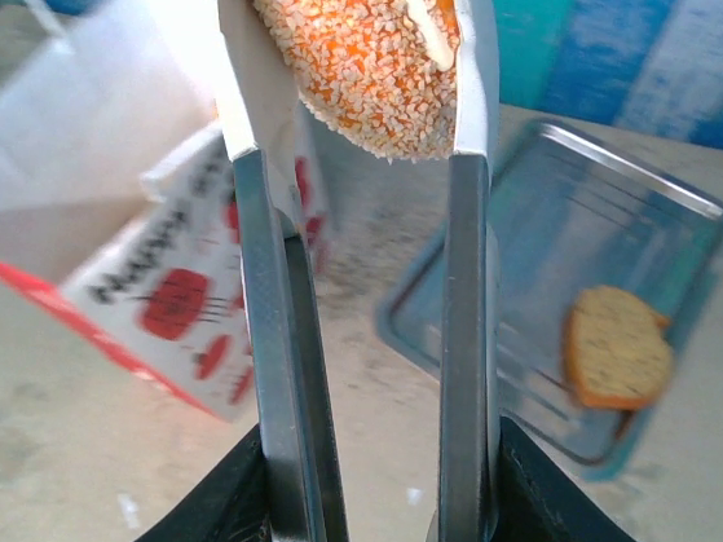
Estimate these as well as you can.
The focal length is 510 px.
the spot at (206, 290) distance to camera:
33 centimetres
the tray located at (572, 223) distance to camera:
54 centimetres
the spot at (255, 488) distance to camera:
7 centimetres
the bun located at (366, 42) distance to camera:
12 centimetres
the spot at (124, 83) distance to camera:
37 centimetres
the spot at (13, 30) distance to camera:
74 centimetres
